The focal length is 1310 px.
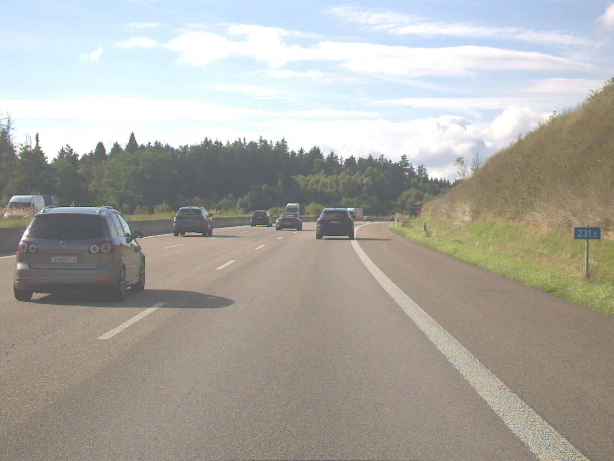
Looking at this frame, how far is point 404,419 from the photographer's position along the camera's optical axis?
378 inches

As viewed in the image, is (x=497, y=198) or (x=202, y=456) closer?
(x=202, y=456)

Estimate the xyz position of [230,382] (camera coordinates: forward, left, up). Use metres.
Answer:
(11.68, 0.68, -1.34)

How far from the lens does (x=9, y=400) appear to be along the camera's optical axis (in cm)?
1053

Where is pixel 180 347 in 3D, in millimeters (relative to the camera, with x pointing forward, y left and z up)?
(14466, 1387, -1278)

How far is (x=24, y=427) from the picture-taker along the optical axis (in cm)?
910

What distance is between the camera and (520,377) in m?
12.1

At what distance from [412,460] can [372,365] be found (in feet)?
15.9

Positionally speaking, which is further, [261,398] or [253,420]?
[261,398]

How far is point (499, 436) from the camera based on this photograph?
8939mm

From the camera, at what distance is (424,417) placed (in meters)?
9.78

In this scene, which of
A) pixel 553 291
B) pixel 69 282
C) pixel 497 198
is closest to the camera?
pixel 69 282

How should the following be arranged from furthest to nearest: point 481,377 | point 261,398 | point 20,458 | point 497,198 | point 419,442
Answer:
1. point 497,198
2. point 481,377
3. point 261,398
4. point 419,442
5. point 20,458

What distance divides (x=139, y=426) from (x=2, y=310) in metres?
10.4

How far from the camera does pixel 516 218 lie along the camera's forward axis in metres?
60.0

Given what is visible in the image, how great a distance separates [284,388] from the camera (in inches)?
442

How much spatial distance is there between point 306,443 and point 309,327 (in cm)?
838

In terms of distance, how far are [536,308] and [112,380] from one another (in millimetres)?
9995

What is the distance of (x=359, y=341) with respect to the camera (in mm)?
15200

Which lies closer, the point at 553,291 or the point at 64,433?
the point at 64,433

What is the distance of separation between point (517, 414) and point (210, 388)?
2.81m

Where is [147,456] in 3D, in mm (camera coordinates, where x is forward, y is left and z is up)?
(8135, 985, -1387)

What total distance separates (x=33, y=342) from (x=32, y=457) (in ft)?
22.7
